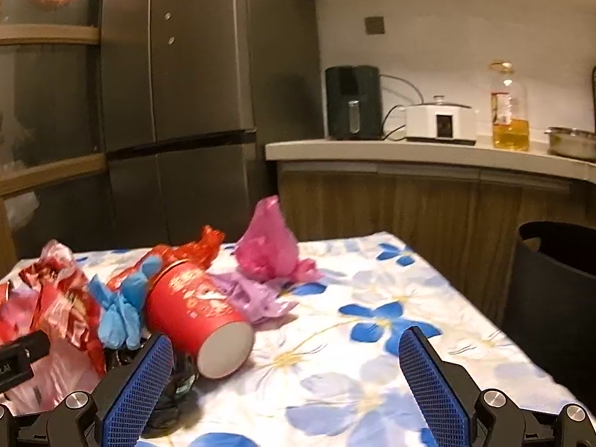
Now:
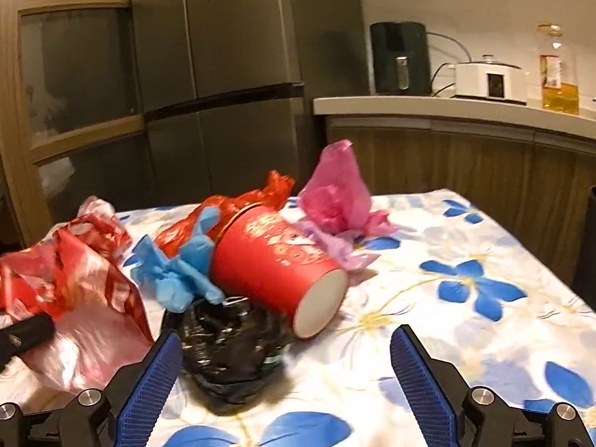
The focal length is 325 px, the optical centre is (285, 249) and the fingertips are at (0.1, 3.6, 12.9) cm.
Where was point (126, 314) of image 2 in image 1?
[81, 349]
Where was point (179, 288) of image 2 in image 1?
[116, 327]
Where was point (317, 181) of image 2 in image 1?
[251, 233]
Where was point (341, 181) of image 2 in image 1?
[268, 235]
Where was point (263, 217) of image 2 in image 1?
[185, 273]
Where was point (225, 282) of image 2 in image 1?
[152, 326]
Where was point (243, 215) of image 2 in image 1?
[170, 271]
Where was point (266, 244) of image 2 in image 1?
[182, 297]
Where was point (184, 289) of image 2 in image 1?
[119, 329]
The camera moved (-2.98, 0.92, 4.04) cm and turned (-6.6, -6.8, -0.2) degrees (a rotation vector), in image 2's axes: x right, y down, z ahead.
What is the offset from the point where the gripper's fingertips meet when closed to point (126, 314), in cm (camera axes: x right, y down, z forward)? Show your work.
In image 1: (81, 349)
Lens distortion: too large to triangulate
Estimated depth ≈ 17.3 cm
Right of the camera ≈ -9.5 cm
Down from the camera ≈ 3.9 cm
From the fingertips = (right, down, depth) − fingertips = (-9.5, 3.9, 17.3) − (0.1, 3.6, 12.9) = (-9.6, 0.3, 4.4) cm
Would the fingertips close on that exact spot? no
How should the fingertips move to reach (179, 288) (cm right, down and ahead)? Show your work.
In image 1: (116, 327)
Lens distortion: too large to triangulate
Estimated depth ≈ 17.8 cm
Right of the camera ≈ -6.1 cm
Down from the camera ≈ 2.2 cm
From the fingertips = (right, down, depth) − fingertips = (-6.1, 2.2, 17.8) − (0.1, 3.6, 12.9) = (-6.2, -1.4, 4.9) cm
Would the fingertips close on that exact spot? no
